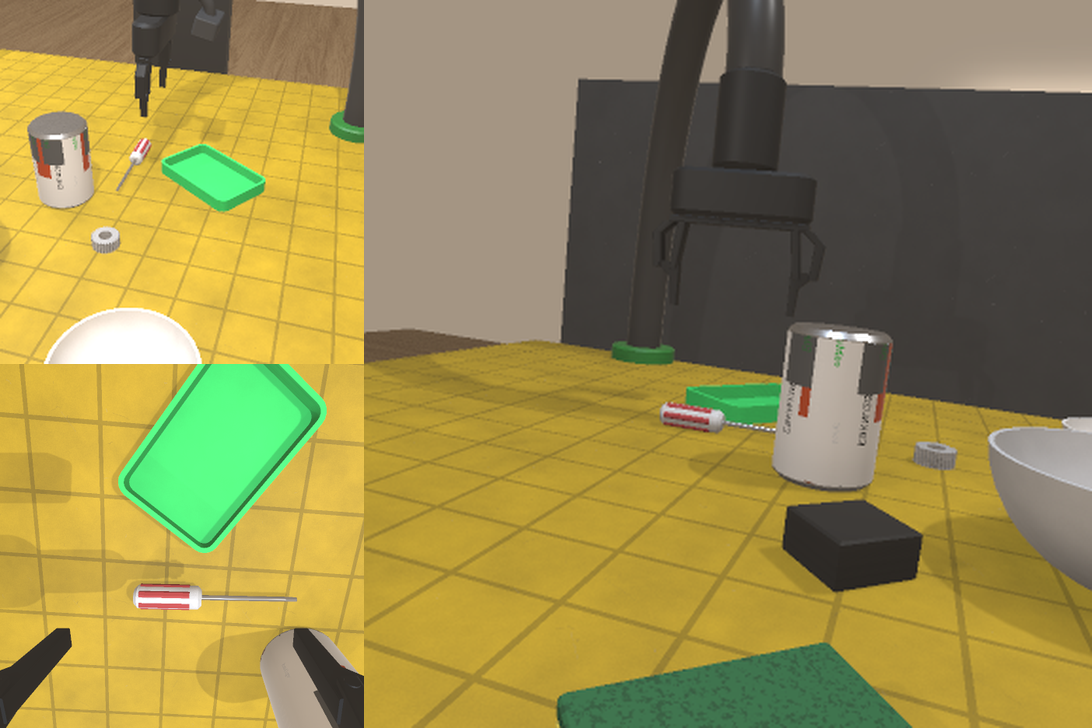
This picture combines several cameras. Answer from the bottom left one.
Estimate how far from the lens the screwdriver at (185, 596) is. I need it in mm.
The screwdriver at (185, 596) sits about 204 mm away.
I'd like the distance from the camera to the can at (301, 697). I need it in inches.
Approximately 6.4 in.
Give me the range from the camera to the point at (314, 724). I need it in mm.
The point at (314, 724) sits about 145 mm away.
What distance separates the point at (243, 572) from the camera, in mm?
Approximately 216 mm.
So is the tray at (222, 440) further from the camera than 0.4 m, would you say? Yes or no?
no
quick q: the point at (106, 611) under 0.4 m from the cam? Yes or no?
yes
